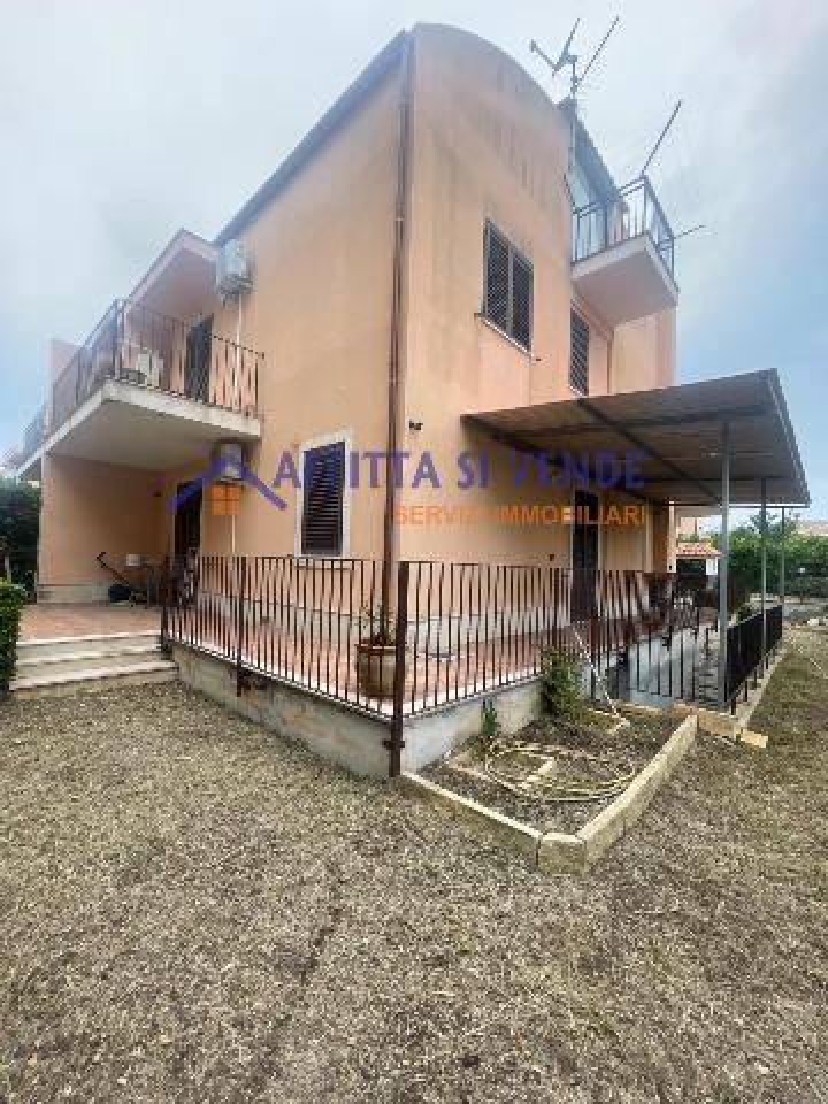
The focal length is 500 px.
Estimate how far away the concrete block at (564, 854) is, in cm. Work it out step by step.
Edge pixels: (537, 852), (585, 852)
Physical size: about 28.0 cm
Apparent size = 585 - 537 = 48 px
Distance = focal length * physical size / apparent size = 500 * 28.0 / 48 = 291.7 cm
